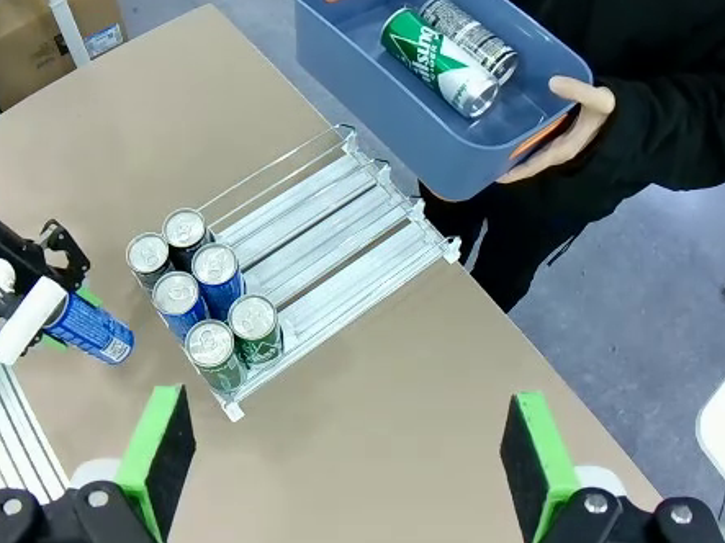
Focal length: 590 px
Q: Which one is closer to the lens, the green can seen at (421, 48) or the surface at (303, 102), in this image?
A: green can seen at (421, 48)
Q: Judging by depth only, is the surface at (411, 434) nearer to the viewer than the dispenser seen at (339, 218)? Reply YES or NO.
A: YES.
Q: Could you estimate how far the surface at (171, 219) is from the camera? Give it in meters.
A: 0.679
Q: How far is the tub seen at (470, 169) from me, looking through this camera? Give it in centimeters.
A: 51.5
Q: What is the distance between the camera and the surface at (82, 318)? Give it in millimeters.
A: 544
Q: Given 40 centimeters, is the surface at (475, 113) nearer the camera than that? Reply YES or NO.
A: NO.
